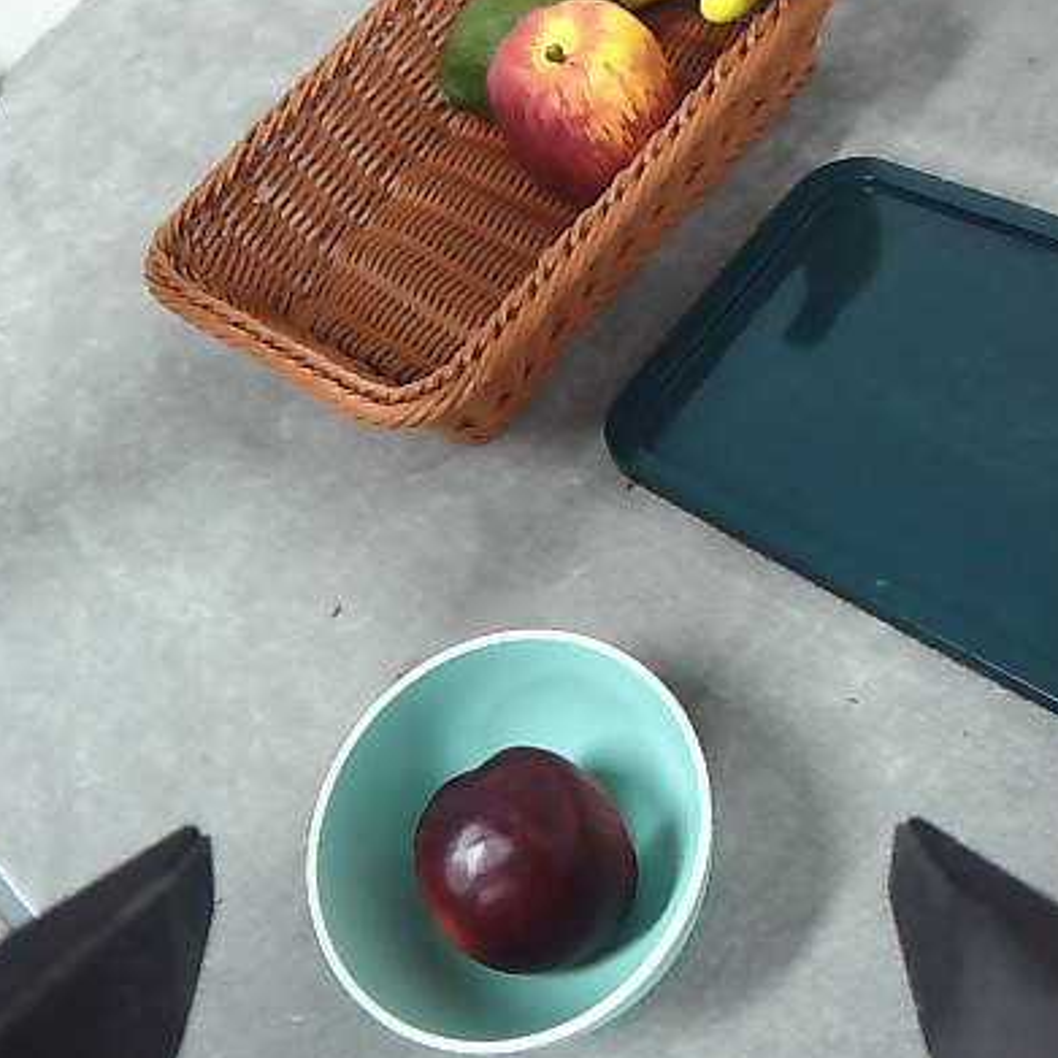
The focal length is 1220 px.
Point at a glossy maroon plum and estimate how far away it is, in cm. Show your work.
Position in the image: (526, 859)
Opposite edges: (468, 772), (585, 960)
Apparent size = sqrt((585 - 468)**2 + (960 - 772)**2) = 221 px
True size ~ 6.1 cm
Depth = focal length * true size / apparent size = 1220 * 6.1 / 221 = 33.7 cm
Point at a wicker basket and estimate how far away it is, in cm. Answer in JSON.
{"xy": [453, 225], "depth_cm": 54.4}
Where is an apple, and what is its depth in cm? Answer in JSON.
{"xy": [583, 87], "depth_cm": 45.8}
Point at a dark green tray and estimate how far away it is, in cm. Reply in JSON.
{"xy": [1045, 480], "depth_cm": 39.4}
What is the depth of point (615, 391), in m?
0.48
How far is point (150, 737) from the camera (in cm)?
46.7
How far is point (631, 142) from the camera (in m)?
0.46
